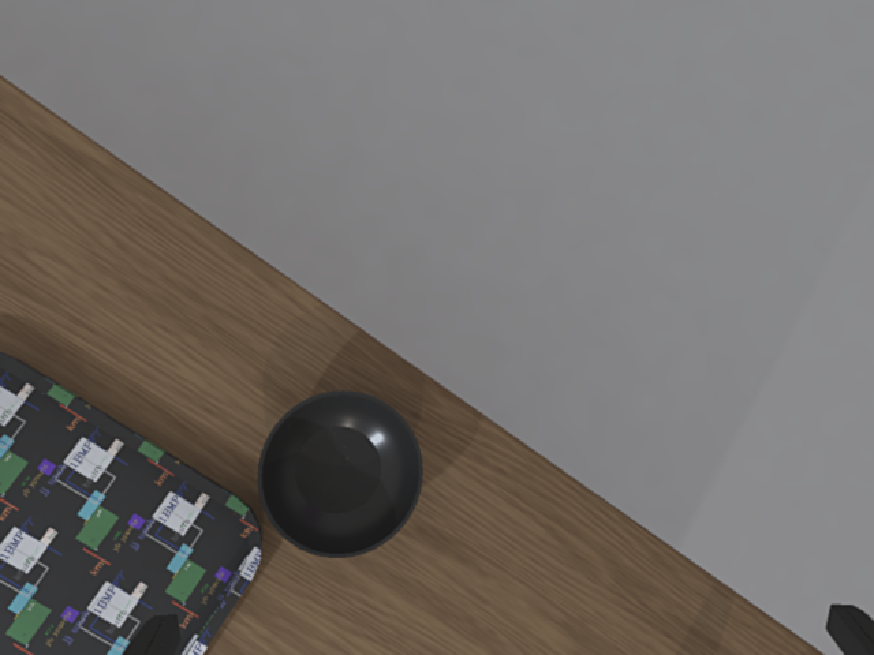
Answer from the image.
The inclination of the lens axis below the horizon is 75°.
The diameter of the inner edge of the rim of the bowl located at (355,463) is 9 cm.
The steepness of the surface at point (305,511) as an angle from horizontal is 35°.
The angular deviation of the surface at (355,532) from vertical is 43°.
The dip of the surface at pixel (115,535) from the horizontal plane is 0°.
